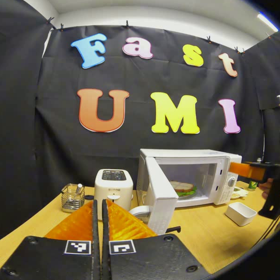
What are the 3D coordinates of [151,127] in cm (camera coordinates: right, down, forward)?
(7.6, -8.9, 96.3)

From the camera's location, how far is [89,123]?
0.845 m

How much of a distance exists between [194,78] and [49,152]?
119.4cm

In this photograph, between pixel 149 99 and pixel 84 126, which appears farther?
pixel 149 99

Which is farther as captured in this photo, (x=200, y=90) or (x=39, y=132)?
(x=200, y=90)

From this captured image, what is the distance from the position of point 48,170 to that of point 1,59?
0.797 m

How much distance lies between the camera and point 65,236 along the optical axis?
71mm

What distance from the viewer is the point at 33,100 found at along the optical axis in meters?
0.660

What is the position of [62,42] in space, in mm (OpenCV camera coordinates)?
(-527, -865, 796)

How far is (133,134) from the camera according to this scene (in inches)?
36.58

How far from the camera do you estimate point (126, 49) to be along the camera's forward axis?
3.066ft

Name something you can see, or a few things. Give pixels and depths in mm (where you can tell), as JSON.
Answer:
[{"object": "wire holder", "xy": [72, 197]}, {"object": "microwave", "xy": [192, 176]}, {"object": "small white dish", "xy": [240, 212]}, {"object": "white toaster", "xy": [114, 187], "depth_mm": 426}]

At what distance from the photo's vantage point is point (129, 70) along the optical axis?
3.089 ft

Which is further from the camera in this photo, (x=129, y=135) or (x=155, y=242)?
(x=129, y=135)

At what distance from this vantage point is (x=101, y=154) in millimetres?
865

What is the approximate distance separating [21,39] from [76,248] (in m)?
1.083

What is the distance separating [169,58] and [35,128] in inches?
43.81

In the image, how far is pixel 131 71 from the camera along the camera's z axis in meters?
0.945
